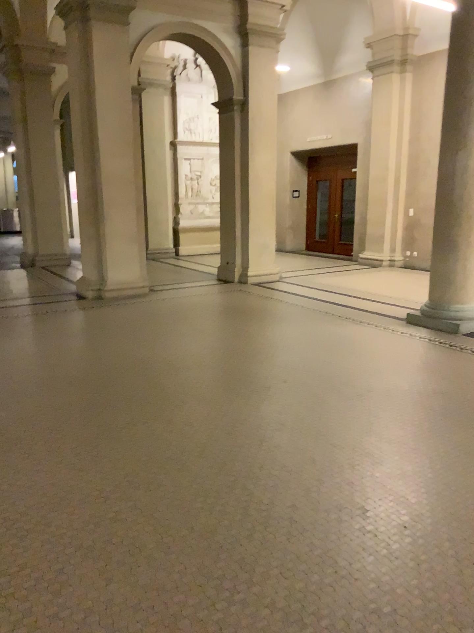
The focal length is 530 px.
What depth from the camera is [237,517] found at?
251 centimetres

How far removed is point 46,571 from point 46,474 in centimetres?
81

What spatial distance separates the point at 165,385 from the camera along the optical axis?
4219 mm

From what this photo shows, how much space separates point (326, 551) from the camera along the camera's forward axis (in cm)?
226

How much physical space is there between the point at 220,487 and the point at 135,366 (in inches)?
84.4

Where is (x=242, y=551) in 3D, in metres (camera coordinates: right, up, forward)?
(0.03, -1.04, 2.27)

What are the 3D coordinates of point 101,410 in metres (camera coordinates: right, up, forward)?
(-0.96, -0.72, 3.75)

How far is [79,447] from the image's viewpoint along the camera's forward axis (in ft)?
10.5

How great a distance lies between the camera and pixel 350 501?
2.62 m

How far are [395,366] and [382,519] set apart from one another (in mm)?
2360

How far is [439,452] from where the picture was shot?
3127 mm

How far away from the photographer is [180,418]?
3609 millimetres

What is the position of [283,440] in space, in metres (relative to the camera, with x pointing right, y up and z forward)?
(0.30, -0.82, 3.29)

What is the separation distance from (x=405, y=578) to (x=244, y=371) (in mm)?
2591

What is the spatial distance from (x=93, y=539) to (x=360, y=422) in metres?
1.91

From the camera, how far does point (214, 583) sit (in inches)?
82.2

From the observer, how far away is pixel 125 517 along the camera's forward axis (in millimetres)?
2514

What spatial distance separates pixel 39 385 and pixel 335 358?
2599mm
